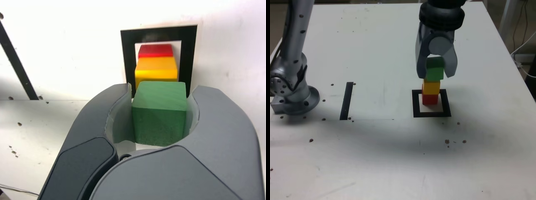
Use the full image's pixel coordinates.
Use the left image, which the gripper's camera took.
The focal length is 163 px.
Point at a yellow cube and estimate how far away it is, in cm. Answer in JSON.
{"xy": [155, 70], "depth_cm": 15.8}
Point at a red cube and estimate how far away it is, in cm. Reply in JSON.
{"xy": [155, 50], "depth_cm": 19.8}
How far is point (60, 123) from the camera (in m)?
0.326
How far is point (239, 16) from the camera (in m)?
0.188
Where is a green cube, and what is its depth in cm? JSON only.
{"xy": [159, 112], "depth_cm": 11.3}
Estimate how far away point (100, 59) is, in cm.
24.0
